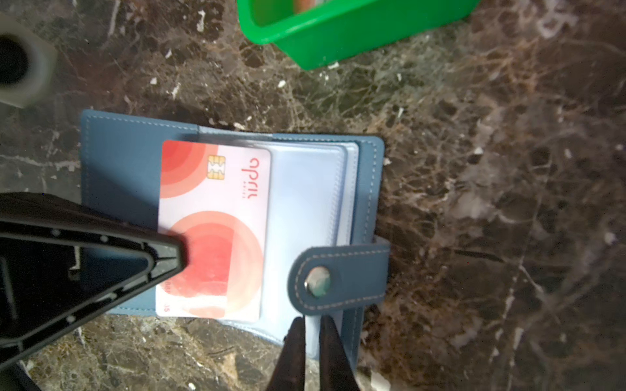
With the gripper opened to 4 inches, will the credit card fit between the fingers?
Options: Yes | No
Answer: Yes
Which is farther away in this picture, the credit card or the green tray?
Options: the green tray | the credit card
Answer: the credit card
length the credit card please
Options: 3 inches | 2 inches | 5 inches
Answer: 3 inches
